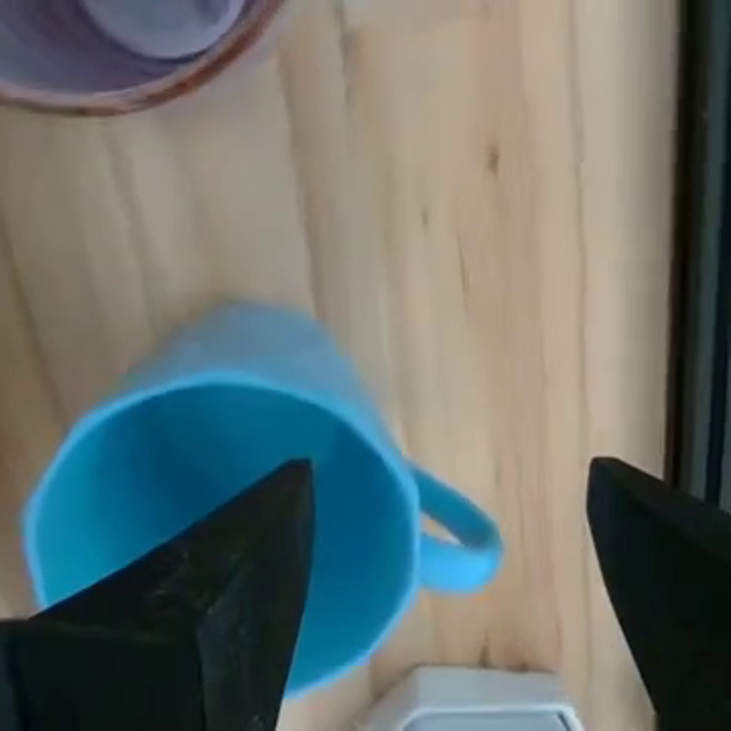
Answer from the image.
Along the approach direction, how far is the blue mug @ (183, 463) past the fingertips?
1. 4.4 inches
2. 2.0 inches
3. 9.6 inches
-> 1
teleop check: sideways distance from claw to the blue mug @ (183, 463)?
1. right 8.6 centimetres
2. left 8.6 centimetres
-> 2
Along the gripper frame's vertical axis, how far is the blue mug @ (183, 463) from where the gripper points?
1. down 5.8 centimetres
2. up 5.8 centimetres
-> 1
